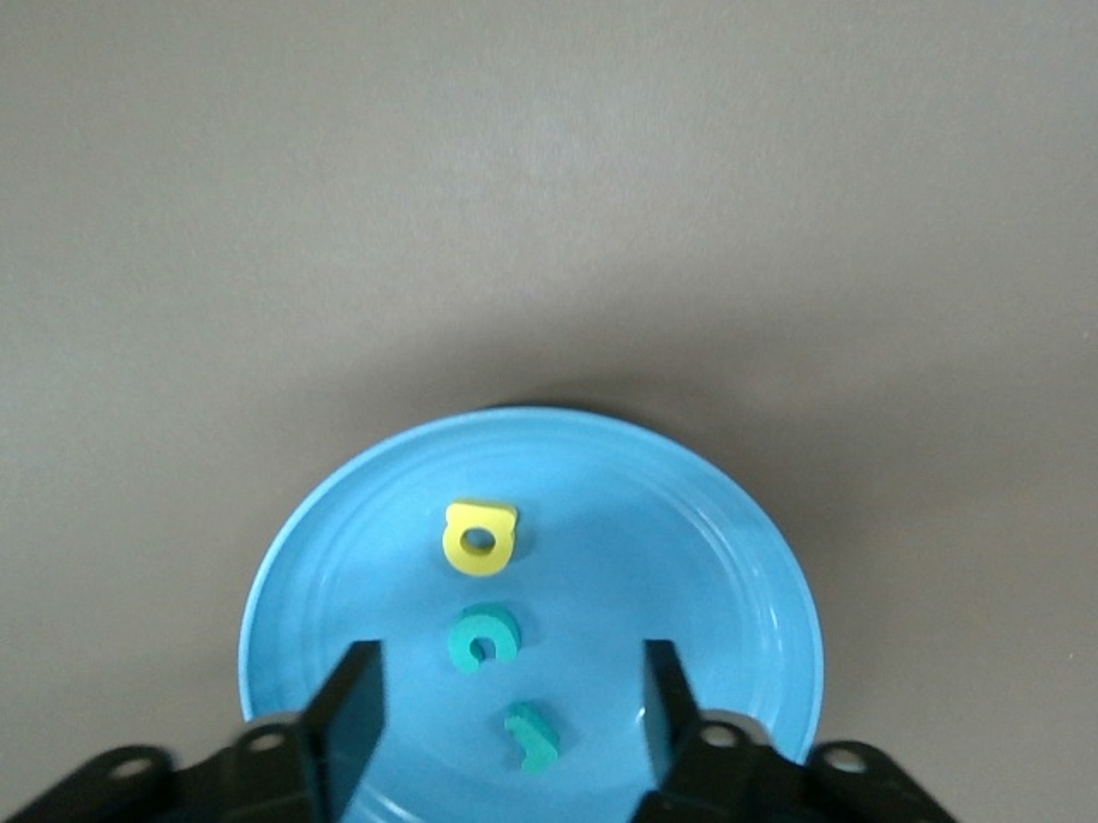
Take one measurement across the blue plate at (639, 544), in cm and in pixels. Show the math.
Real size ≈ 18.6 cm
Edges: (246, 615), (815, 615)
Apparent size = 815 − 246 = 569 px
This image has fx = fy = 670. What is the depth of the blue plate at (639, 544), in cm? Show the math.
Depth = focal length × real size ÷ apparent size = 670 × 18.6 ÷ 569 = 21.9 cm
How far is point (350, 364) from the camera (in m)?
0.225
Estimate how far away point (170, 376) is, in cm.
22.5
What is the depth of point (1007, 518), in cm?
23.6
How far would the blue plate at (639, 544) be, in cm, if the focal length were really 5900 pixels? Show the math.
Depth = focal length × real size ÷ apparent size = 5900 × 18.6 ÷ 569 = 192.9 cm
